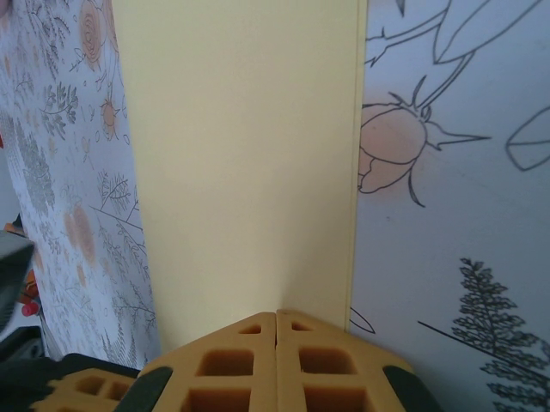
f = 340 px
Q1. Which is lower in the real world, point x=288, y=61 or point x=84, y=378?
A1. point x=288, y=61

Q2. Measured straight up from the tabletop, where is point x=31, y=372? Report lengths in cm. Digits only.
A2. 5.2

